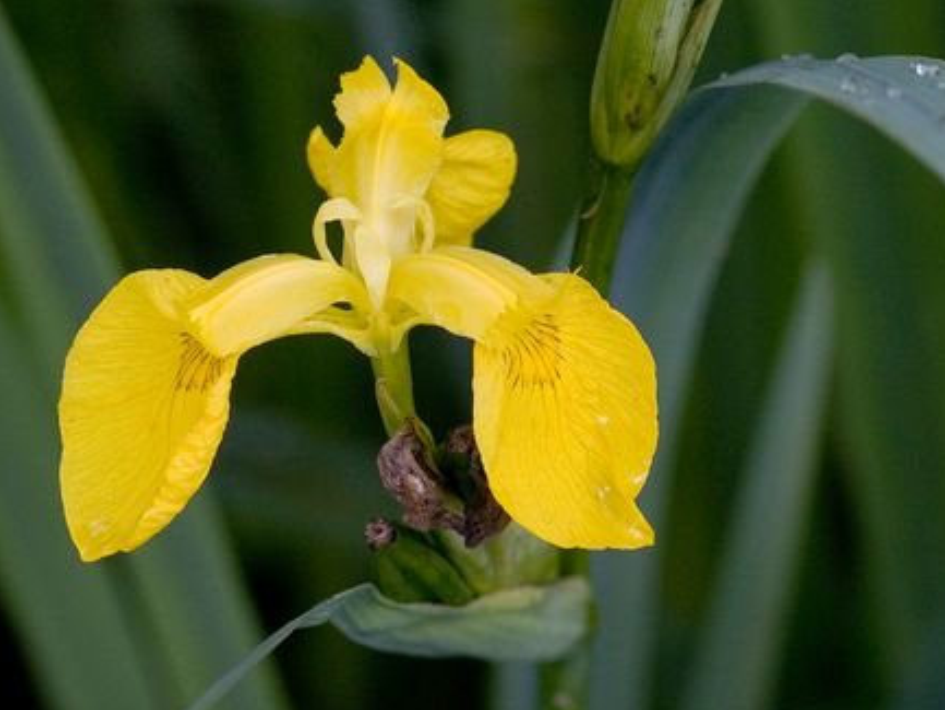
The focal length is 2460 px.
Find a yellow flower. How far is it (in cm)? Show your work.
Pixel: (369, 302)
Opposite edges: (68, 363), (623, 320)
Size in pixels = sqrt((623 - 68)**2 + (363 - 320)**2) = 557 px
True size ~ 7.4 cm
Depth = focal length * true size / size in pixels = 2460 * 7.4 / 557 = 32.7 cm
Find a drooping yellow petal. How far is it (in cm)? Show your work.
Pixel: (546, 392)
Opposite edges: (459, 247), (638, 545)
Size in pixels = sqrt((638 - 459)**2 + (545 - 247)**2) = 348 px
True size ~ 4.5 cm
Depth = focal length * true size / size in pixels = 2460 * 4.5 / 348 = 31.8 cm
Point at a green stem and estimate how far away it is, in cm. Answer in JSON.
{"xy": [575, 562], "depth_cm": 35.1}
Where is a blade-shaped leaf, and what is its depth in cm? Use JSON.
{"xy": [758, 566], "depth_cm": 43.9}
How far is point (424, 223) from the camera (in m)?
0.35
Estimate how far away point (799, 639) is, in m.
0.53
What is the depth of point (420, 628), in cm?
33.8
